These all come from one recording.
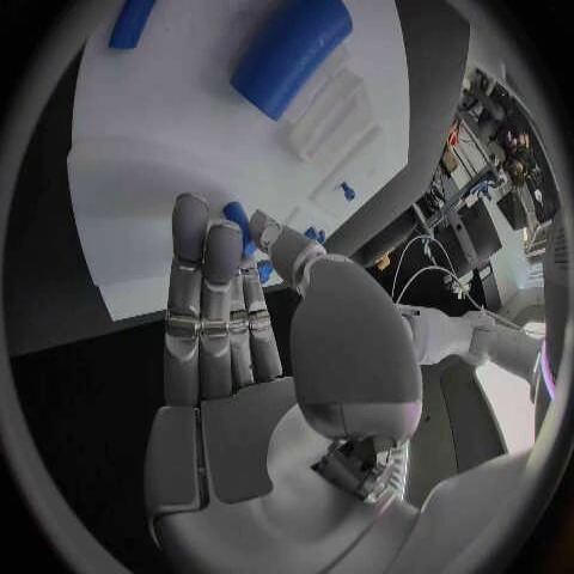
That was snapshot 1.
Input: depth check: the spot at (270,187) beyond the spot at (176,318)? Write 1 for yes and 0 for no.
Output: 1
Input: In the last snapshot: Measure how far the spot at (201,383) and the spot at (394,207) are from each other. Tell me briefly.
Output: Estimated: 57.6 centimeters.
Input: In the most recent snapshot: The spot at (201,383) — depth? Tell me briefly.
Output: Roughly 7.9 centimeters.
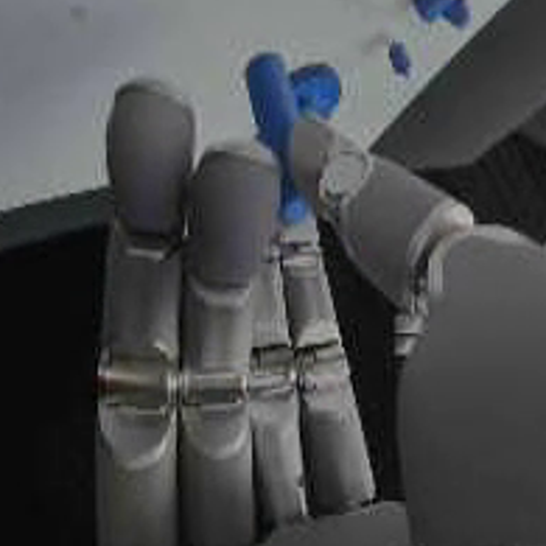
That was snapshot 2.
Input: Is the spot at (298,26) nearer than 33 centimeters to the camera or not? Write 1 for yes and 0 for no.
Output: 1
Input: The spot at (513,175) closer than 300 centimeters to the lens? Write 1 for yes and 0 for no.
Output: 1
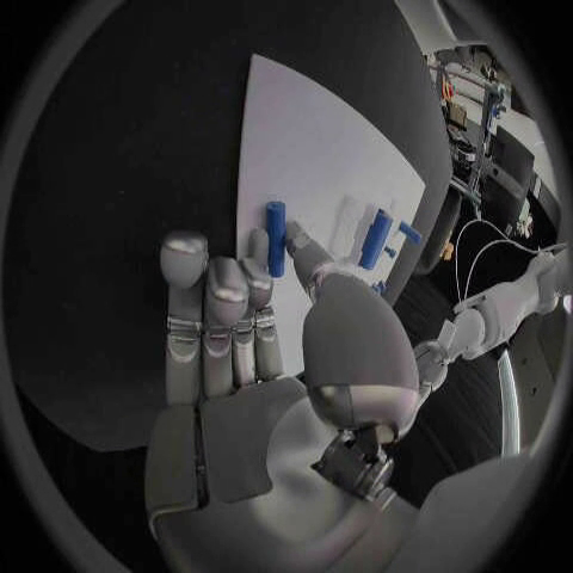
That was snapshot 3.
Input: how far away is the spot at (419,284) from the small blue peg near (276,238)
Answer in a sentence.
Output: That's roughly 266.5 centimeters.
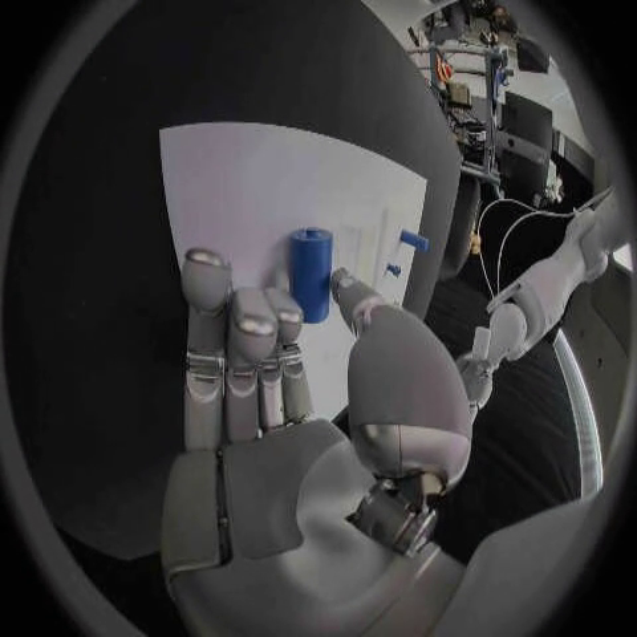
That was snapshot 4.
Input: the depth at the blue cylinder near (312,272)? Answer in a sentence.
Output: I'd say 12.5 centimeters.
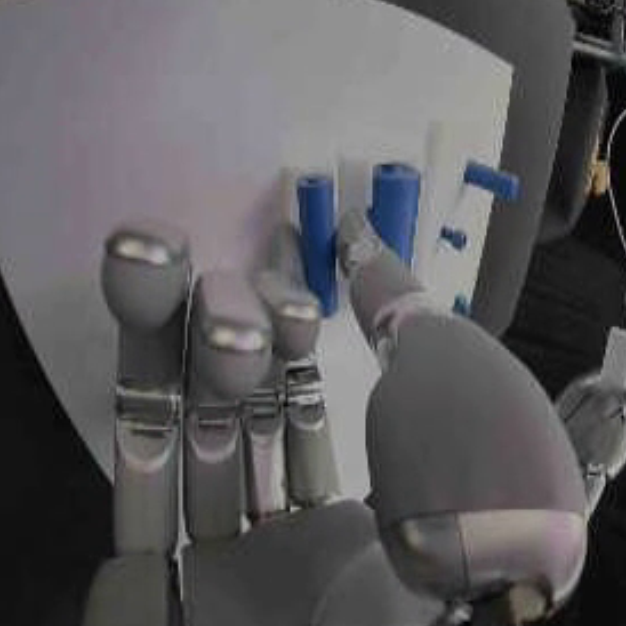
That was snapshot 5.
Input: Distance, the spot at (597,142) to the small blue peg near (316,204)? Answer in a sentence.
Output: It comes to 158.0 centimeters.
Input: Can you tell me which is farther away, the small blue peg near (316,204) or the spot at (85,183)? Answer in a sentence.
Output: The small blue peg near (316,204) is deeper.
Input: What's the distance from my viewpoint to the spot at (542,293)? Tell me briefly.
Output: About 153.5 centimeters from the camera.
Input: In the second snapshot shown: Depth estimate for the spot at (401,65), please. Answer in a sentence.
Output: I'd say 24.3 centimeters.
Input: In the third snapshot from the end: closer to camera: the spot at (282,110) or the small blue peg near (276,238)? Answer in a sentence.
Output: It looks like the spot at (282,110) is nearer.
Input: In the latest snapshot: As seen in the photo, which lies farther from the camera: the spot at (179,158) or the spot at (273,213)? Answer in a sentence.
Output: The spot at (273,213) is deeper.
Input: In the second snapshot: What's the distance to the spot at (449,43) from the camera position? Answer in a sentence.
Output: The camera is 28.4 centimeters from the spot at (449,43).
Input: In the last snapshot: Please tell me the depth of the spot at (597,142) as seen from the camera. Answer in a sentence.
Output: I'd estimate 91.2 centimeters.
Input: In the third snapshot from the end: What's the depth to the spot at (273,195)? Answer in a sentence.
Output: I'd say 11.0 centimeters.
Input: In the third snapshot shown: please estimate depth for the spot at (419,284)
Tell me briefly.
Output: About 184.5 centimeters.
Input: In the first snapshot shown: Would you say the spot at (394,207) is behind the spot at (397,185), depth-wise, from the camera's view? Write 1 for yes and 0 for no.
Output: 1
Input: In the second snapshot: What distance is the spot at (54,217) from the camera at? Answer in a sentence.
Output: I'd say 27.8 centimeters.
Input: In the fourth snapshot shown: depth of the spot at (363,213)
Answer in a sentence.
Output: It's roughly 17.6 centimeters from the lens.
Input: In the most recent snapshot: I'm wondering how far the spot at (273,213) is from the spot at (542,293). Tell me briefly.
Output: approx 198.5 centimeters
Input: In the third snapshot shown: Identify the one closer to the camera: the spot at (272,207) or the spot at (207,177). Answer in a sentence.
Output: The spot at (207,177) is the nearer one.
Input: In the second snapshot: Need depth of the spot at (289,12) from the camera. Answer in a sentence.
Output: It's 20.3 centimeters away.
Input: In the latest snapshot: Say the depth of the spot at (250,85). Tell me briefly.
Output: 10.2 centimeters or so.
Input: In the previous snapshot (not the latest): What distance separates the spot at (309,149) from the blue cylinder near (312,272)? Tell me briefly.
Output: About 7.9 centimeters, straight-line.
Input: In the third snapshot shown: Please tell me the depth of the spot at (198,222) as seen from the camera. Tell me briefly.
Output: Estimated at 9.8 centimeters.
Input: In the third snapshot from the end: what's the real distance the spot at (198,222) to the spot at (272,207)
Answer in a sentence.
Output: The distance is about 5.2 centimeters.
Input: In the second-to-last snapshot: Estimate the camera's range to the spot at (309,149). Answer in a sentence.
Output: The depth is 11.4 centimeters.
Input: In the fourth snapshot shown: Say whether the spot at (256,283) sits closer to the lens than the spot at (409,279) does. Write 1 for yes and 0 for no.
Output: 1
